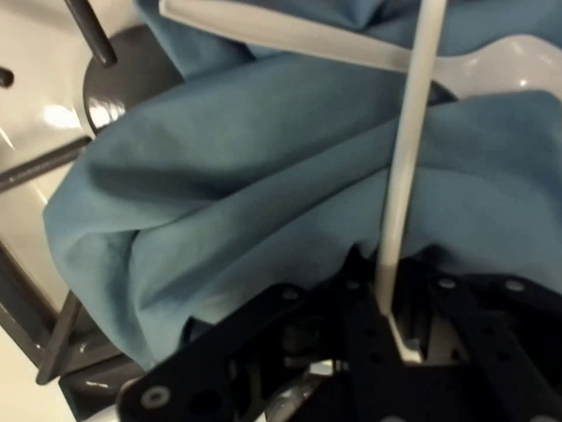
At what distance from the camera does the point at [518, 169] appear? Roughly is fine.
The point at [518, 169] sits about 14 centimetres away.
At what distance from the camera does the point at [198, 113] appear? Roughly is fine.
The point at [198, 113] sits about 14 centimetres away.
At what distance from the camera does the point at [42, 230] appear? Roughly is fine.
The point at [42, 230] sits about 22 centimetres away.
